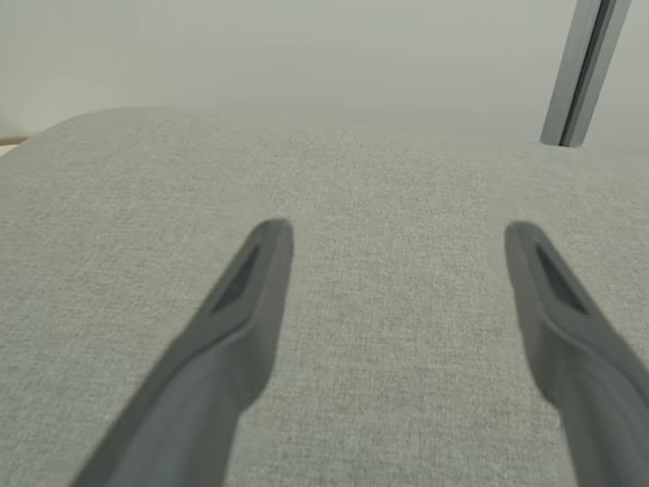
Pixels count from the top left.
I need to know which of the point at (385, 251) and the point at (541, 465) is farther from the camera. point at (385, 251)
I need to know which of the point at (173, 450) and the point at (35, 265) is farther from the camera. point at (35, 265)
I need to know which of the point at (600, 127) and the point at (569, 344) is farther from the camera. point at (600, 127)
